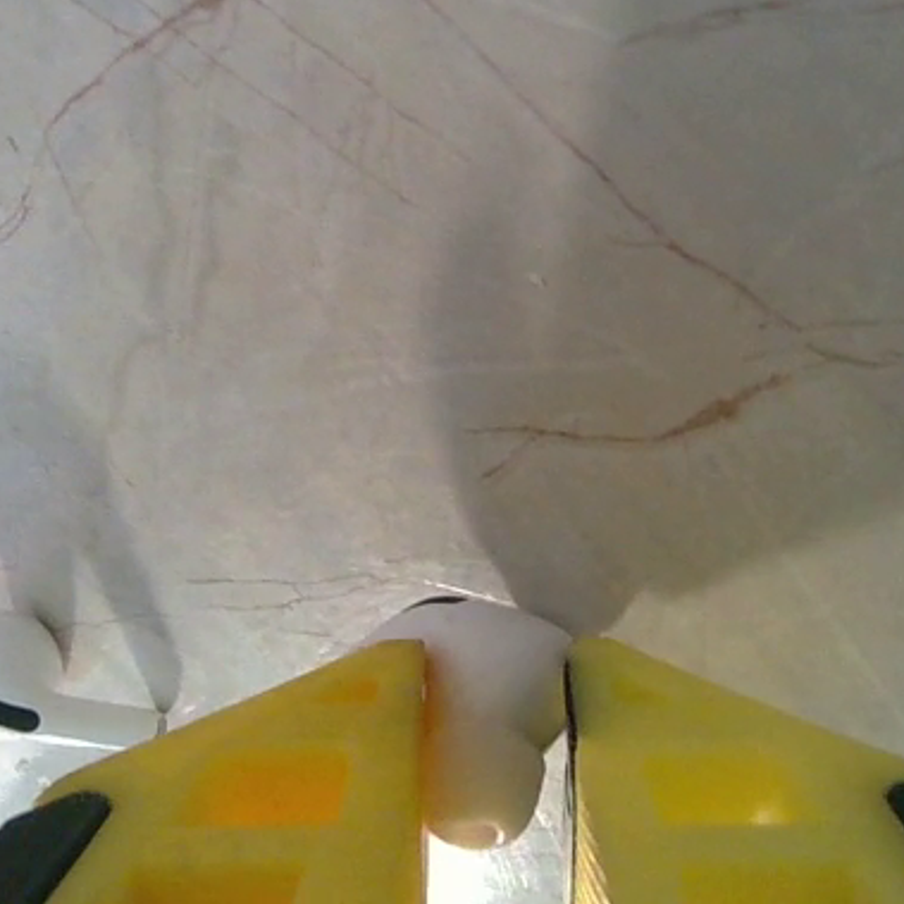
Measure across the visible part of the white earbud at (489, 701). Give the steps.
Actual size ≈ 2.3 cm
Edge pixels: (454, 596), (528, 818)
Apparent size = sqrt((528 - 454)^2 + (818 - 596)^2) = 234 px
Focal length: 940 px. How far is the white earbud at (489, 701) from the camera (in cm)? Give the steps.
Depth = focal length * actual size / apparent size = 940 * 2.3 / 234 = 9.2 cm
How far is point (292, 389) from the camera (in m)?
0.10
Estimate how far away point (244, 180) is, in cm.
8.5
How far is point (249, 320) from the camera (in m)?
0.09
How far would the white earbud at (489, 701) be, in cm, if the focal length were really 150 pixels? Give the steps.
Depth = focal length * actual size / apparent size = 150 * 2.3 / 234 = 1.5 cm
